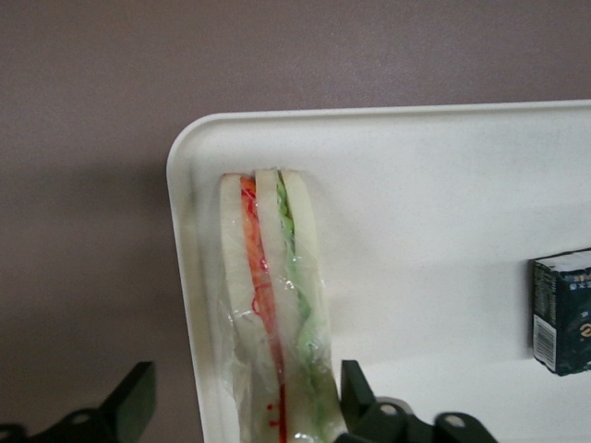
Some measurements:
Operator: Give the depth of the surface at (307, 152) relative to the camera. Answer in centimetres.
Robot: 21.4cm
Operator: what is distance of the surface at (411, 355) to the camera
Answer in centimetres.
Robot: 25.1cm
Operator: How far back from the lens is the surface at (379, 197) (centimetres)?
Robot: 22.3cm
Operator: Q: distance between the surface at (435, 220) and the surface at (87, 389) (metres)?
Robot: 0.266m
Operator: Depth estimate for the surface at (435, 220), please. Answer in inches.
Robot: 9.0in
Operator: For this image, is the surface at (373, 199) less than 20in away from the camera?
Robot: yes
